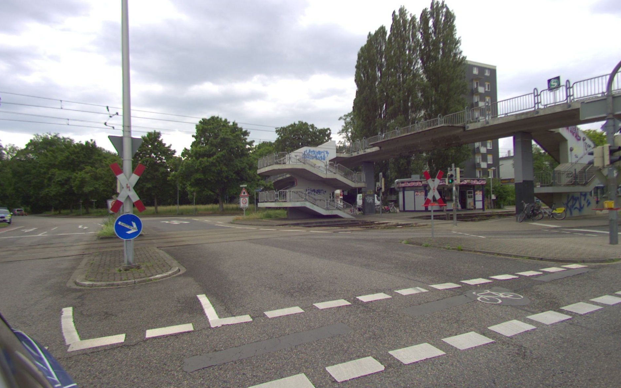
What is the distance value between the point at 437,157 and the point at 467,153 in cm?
446

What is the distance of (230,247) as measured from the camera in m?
11.2

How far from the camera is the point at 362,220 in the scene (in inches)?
1049

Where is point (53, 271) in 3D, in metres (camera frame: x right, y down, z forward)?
(-6.22, 1.82, 7.82)

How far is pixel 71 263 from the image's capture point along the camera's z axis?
9.02m

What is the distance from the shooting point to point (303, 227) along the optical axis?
21988 mm

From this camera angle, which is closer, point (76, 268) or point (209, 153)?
point (76, 268)

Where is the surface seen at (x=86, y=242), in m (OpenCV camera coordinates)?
(-10.36, 2.20, 14.98)

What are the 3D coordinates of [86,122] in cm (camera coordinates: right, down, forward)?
(-1109, -344, 1608)

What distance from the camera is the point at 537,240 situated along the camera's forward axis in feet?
35.3

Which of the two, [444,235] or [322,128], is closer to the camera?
[444,235]

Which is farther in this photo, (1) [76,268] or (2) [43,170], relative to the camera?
(2) [43,170]

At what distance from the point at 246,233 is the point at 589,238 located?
47.3 feet

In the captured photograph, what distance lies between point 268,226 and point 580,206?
21003mm

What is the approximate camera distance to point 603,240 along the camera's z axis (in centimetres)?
1033

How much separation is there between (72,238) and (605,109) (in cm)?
2260

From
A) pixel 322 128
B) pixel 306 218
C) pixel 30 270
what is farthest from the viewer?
pixel 322 128

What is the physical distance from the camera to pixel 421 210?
33.5m

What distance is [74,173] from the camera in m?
62.1

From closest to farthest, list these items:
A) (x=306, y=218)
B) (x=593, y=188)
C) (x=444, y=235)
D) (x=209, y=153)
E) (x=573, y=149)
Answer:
(x=444, y=235) < (x=593, y=188) < (x=573, y=149) < (x=306, y=218) < (x=209, y=153)

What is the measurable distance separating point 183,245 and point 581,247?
13.1 metres

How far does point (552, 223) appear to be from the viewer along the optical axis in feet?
55.8

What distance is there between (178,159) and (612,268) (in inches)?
1748
